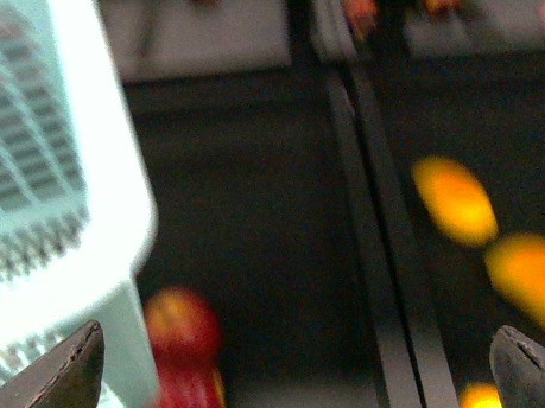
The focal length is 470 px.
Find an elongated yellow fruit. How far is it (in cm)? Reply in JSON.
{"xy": [456, 202], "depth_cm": 56.3}
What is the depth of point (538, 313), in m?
0.474
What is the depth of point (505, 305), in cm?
50.0
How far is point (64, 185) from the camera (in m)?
0.395
